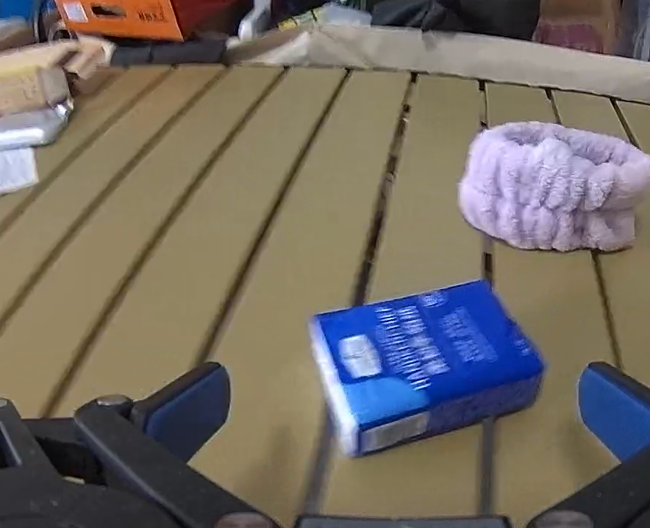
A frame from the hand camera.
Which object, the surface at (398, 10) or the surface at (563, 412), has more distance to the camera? surface at (398, 10)
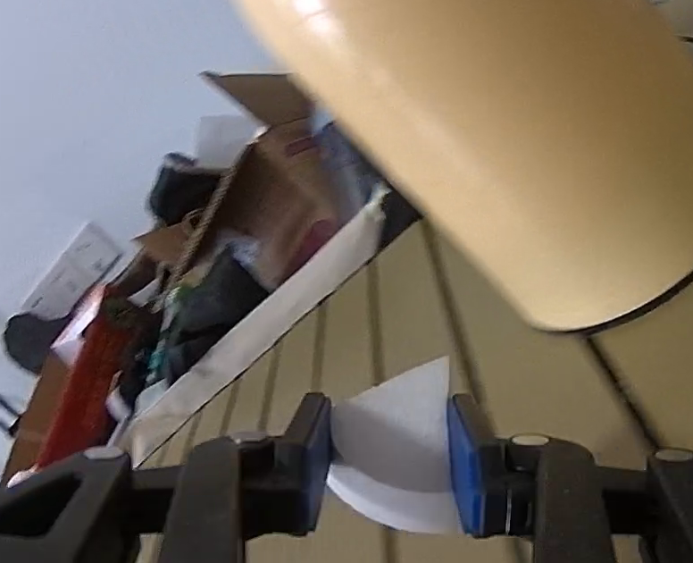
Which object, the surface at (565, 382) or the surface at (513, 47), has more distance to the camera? surface at (565, 382)
